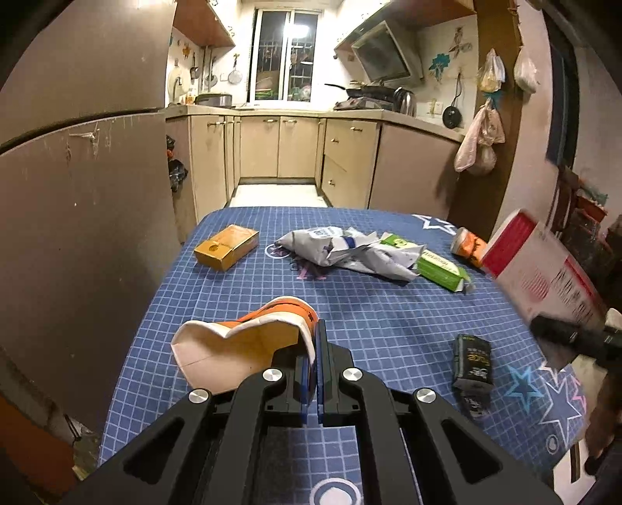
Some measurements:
<question>Depth of the yellow box at [228, 252] from the viewer?
[a] 12.0 in
[b] 24.3 in
[c] 49.2 in
[d] 5.9 in</question>
<answer>a</answer>
<question>distance from camera to the small dark packet at [472, 361]?
[a] 4.9 in
[b] 7.2 in</question>
<answer>b</answer>
<question>What is the Euclidean distance between the small dark packet at [472, 361] and the blue checked table at [389, 311]?
[a] 4.6 in
[b] 2.4 in</question>
<answer>a</answer>
<question>Estimate depth: the green-and-white pack at [439, 266].
[a] 18.2 in
[b] 12.4 in
[c] 26.8 in</question>
<answer>b</answer>
